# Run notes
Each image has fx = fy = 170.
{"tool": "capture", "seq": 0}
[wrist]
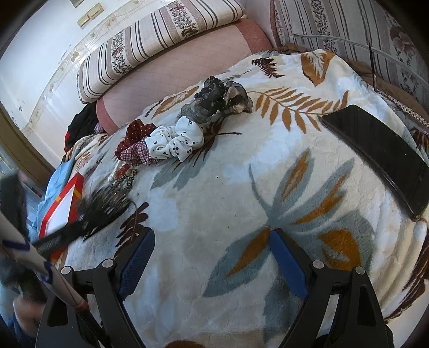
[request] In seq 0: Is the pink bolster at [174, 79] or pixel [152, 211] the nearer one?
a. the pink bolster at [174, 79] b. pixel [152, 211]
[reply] b
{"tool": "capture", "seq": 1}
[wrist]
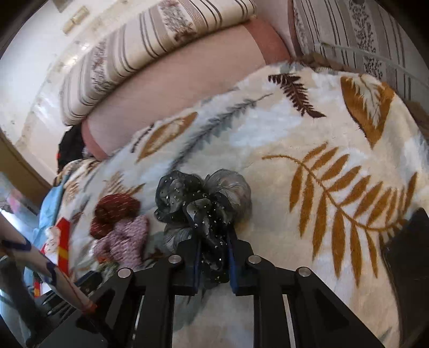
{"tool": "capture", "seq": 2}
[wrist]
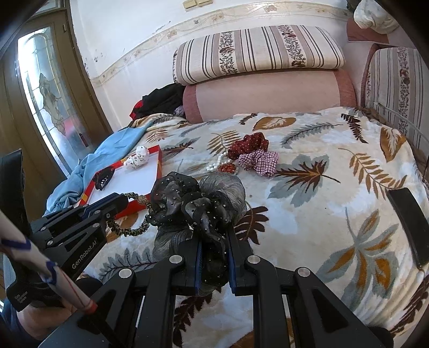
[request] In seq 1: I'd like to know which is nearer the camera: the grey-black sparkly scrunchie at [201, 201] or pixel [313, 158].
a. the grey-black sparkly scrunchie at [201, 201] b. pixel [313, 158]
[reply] a
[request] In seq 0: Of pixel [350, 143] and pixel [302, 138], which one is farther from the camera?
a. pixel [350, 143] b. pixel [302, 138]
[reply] b
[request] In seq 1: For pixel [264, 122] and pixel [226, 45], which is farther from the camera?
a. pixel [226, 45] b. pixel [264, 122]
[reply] a
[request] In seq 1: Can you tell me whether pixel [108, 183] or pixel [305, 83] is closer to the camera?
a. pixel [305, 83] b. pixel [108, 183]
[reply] a
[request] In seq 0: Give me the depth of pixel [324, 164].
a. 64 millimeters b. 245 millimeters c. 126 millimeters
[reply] c
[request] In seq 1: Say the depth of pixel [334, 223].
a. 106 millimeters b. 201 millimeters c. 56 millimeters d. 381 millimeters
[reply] a
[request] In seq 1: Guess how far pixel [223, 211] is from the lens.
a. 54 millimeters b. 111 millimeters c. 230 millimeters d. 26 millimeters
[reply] b
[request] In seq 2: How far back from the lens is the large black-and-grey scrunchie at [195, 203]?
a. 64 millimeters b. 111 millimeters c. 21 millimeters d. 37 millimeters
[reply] b
